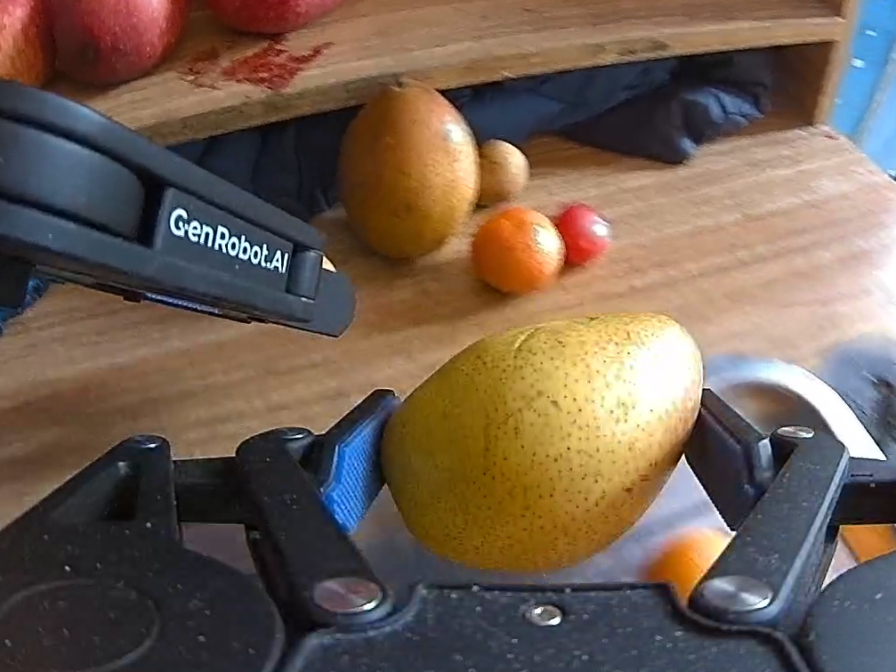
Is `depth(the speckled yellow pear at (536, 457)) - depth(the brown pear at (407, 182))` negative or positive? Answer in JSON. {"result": "negative"}
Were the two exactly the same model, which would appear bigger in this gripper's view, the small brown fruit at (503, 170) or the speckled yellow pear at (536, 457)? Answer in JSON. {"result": "the speckled yellow pear"}
